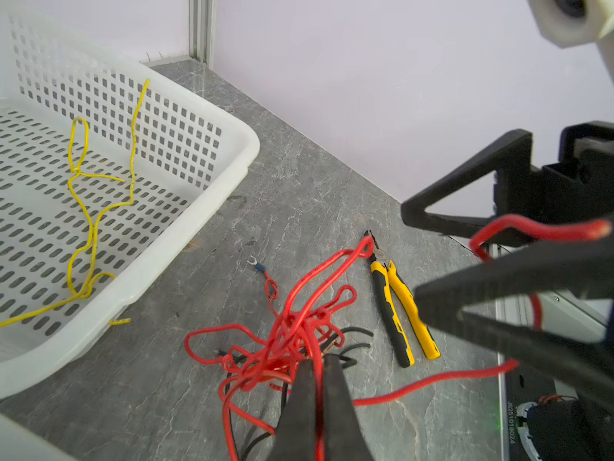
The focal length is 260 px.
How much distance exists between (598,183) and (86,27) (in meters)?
0.607

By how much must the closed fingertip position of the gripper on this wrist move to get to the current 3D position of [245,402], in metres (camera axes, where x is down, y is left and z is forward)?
(0.091, 0.055, 0.134)

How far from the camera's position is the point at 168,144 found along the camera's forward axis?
0.308 m

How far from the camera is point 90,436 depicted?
0.617ft

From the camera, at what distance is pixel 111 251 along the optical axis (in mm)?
255

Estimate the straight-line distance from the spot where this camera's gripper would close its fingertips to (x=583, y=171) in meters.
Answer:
0.148

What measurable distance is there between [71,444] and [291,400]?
21.2 centimetres

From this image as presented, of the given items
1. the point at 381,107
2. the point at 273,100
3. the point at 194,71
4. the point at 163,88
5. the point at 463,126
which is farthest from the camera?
the point at 273,100

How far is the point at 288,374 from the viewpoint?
0.504 feet

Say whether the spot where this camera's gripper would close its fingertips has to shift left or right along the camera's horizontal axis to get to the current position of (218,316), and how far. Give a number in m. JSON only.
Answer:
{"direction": "left", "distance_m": 0.089}

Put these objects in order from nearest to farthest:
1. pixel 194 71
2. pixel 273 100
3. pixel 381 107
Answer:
pixel 381 107, pixel 194 71, pixel 273 100

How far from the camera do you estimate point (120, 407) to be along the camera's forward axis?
0.661 ft

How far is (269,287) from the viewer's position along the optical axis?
29.6 centimetres

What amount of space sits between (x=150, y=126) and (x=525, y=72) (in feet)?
1.671

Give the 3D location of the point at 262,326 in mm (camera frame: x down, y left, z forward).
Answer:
(93, 45, 270)

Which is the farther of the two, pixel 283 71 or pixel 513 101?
pixel 283 71

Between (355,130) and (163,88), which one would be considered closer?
(163,88)

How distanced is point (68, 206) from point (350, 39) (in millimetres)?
459

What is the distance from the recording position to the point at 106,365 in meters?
0.212

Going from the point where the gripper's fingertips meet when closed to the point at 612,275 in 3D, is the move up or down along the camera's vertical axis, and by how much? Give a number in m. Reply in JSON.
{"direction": "up", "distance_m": 0.038}

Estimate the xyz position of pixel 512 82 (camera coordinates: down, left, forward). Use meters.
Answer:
(-0.206, -0.306, 0.373)

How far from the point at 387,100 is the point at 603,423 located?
46.3 cm

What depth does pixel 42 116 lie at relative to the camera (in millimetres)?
318

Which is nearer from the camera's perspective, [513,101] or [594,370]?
[594,370]

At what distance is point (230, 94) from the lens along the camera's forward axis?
1.653 feet

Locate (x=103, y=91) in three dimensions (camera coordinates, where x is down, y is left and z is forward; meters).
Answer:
(-0.145, 0.228, 0.293)
